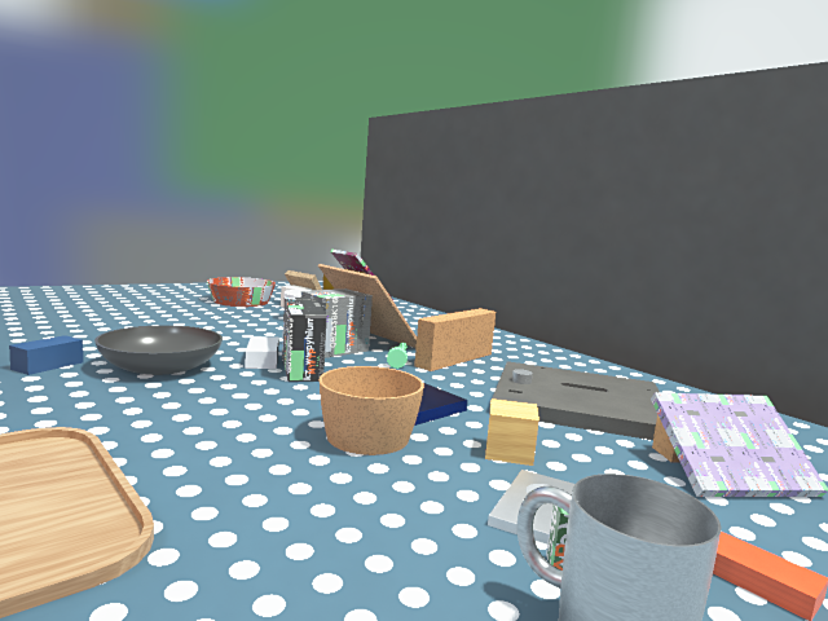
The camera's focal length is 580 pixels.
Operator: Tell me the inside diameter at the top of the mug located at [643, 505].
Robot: 3 inches.
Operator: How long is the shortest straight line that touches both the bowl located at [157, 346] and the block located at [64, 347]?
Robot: 1 inch.
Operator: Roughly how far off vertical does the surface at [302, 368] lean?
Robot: 0°.
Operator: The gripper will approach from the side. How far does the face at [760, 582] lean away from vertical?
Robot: 0°.
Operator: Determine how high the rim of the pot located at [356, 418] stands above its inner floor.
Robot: 2 inches.
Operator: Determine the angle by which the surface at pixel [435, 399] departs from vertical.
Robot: 90°.
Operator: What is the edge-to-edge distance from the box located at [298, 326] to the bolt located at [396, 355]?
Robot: 4 inches.
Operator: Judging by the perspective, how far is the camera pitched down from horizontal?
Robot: 10°.
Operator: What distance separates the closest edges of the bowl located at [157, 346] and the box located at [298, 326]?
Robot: 3 inches.
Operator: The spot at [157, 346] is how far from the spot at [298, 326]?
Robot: 9 inches.
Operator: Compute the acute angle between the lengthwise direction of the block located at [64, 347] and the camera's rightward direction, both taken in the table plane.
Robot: 65°.
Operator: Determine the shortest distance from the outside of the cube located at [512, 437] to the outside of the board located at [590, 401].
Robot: 3 inches.
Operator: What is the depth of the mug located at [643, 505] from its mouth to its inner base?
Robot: 3 inches.
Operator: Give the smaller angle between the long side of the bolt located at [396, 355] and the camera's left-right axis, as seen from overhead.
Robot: 84°.
